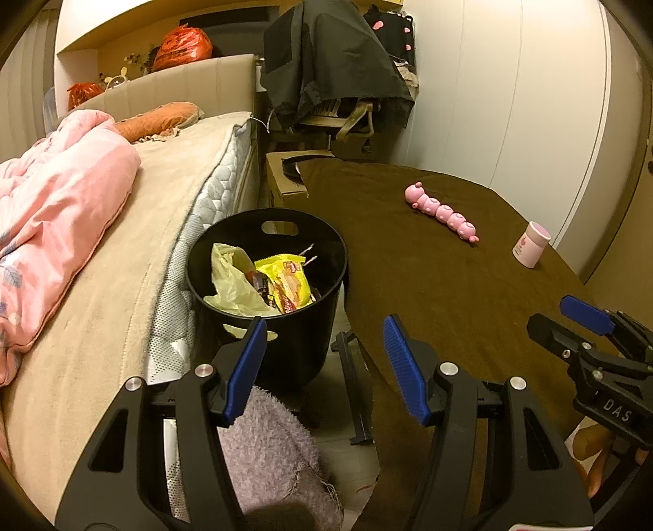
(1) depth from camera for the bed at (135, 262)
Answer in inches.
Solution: Estimated at 9.9 inches.
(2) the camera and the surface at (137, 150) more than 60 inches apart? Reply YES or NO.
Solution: NO
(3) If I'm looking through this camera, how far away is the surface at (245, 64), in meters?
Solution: That's 0.929 meters.
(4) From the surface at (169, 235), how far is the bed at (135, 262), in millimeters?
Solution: That's roughly 62 millimeters.
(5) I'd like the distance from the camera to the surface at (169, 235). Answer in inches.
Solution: About 11.6 inches.
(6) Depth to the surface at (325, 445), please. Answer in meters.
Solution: Maybe 0.535 meters.
